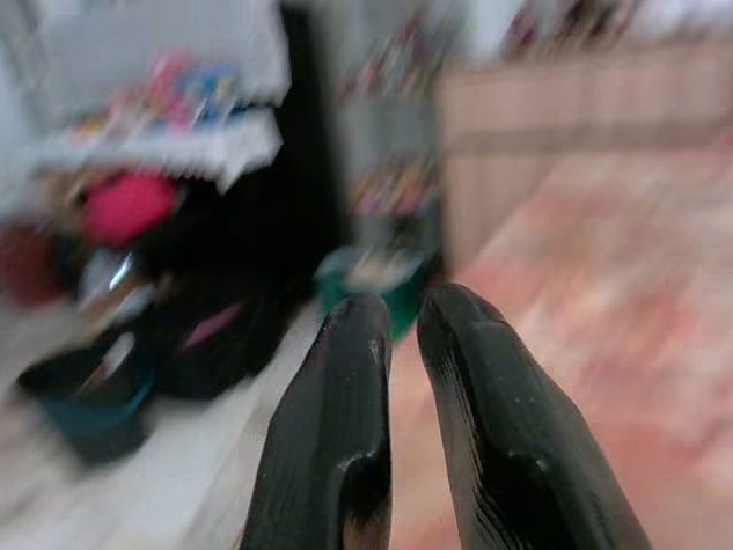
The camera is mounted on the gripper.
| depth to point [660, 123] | 93.1 cm |
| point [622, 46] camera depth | 91.0 cm |
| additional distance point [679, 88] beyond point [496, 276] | 48.1 cm |
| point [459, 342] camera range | 7.5 cm |
